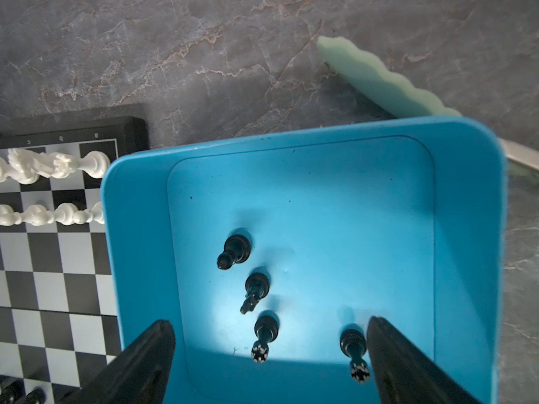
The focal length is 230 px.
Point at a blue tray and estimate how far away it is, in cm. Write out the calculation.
Position in the image: (464, 224)
Edges: (111, 260), (501, 260)
Apparent span = 501 - 111 = 390 px
True span ≈ 17.8 cm
Depth = focal length * true span / apparent span = 230 * 17.8 / 390 = 10.5 cm
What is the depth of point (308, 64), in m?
0.15
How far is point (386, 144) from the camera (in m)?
0.14
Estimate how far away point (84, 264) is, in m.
0.18
